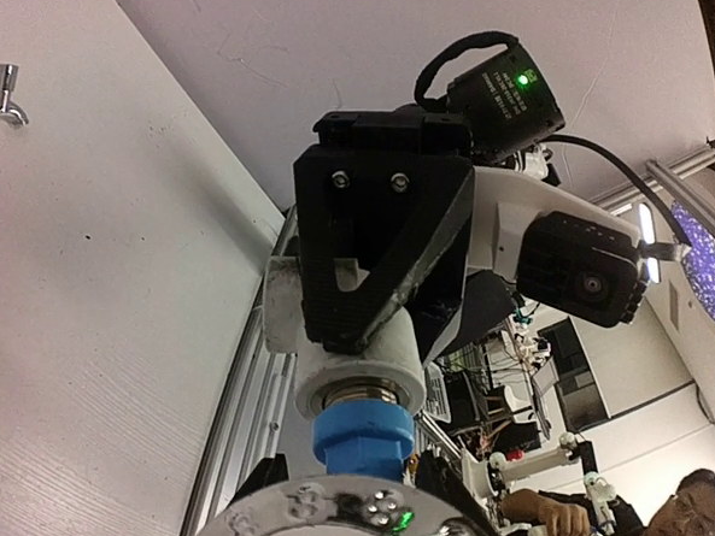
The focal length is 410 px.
For the surface at x=330, y=177 versus the surface at x=287, y=164, the deeper object is the surface at x=287, y=164.
The range offset of the surface at x=229, y=151 beyond the surface at x=51, y=219 is 14.7 inches.
Along the camera's viewing axis, the surface at x=232, y=130 is 28.7 inches out.
From the lens, the surface at x=511, y=426 is about 150.9 inches away.
The surface at x=51, y=457 lies at a distance from the surface at x=229, y=151 of about 23.6 inches.
The surface at x=51, y=457 has a depth from the camera of 10.2 inches.
From the surface at x=511, y=426 to the surface at x=51, y=219 it is 170.3 inches.
Measured in 3D, the distance from the surface at x=287, y=164 to the surface at x=330, y=177 is 26.1 inches.
